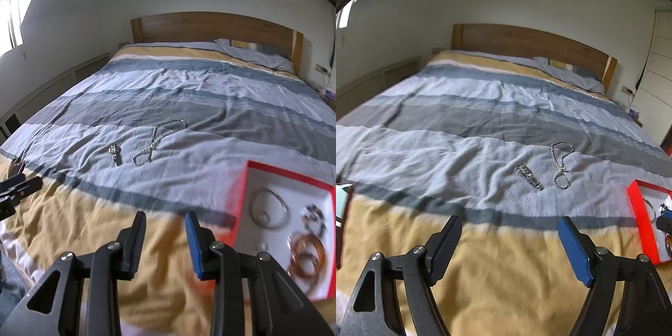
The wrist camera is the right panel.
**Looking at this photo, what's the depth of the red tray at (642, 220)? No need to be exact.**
218 millimetres

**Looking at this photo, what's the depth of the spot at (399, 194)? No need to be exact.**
208 millimetres

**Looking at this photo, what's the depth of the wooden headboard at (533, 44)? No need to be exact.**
1273 millimetres

